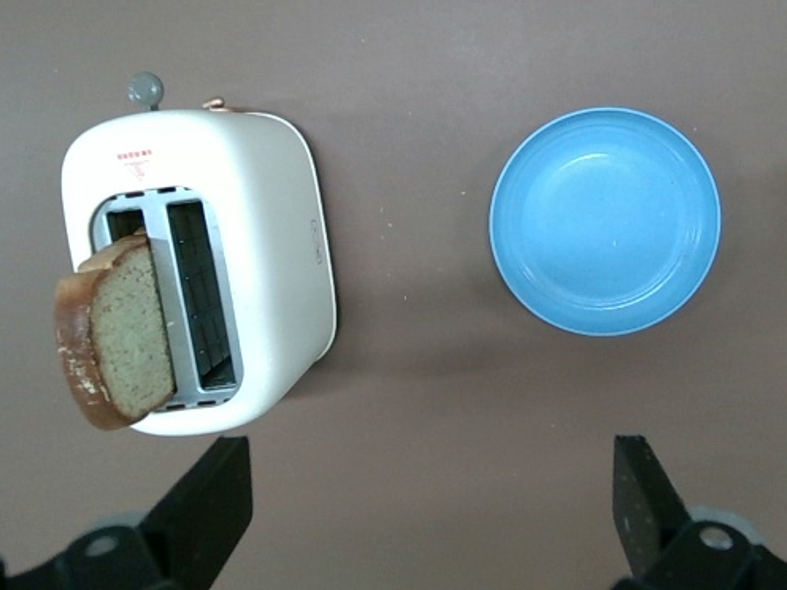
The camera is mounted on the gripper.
which direction in depth does the plate located at x=606, y=210 travel to get to the bread slice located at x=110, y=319: farther from the camera or closer to it?
closer

With the plate located at x=606, y=210 as the fixed target, is the bread slice moved down or up in the image?
up

Image-space vertical direction needed to move the toaster onto the bread slice: up or down?
down

Judging by the photo, are the gripper fingertips left of the toaster or right of it?
right

